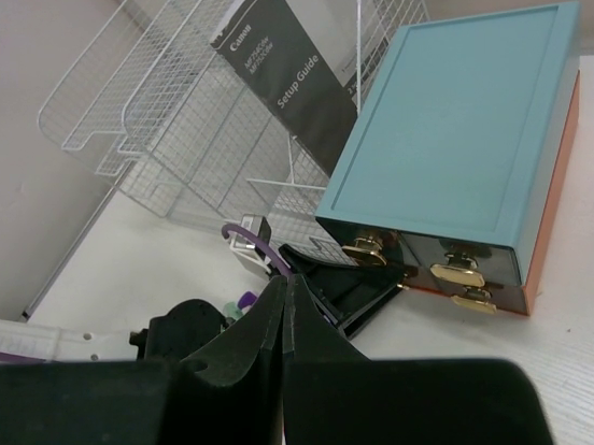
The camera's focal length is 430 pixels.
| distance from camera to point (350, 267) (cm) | 41 |
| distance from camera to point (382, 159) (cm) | 36 |
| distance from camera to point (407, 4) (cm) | 47 |
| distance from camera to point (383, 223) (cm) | 33 |
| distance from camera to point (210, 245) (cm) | 64 |
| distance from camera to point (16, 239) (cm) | 87 |
